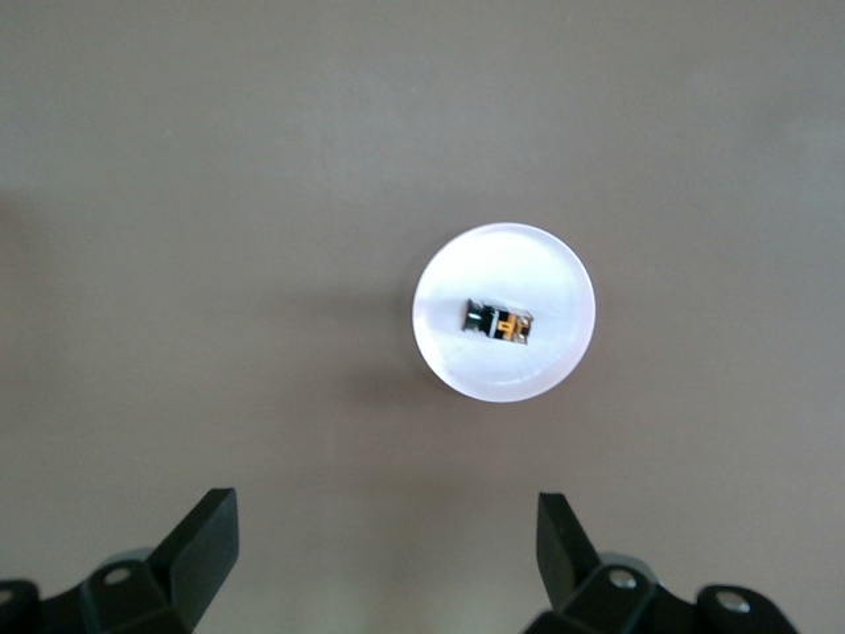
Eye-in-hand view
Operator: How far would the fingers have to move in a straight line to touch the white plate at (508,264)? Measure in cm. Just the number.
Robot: 38.8
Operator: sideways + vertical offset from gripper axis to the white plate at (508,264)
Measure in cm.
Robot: 9.9 right / 7.3 up
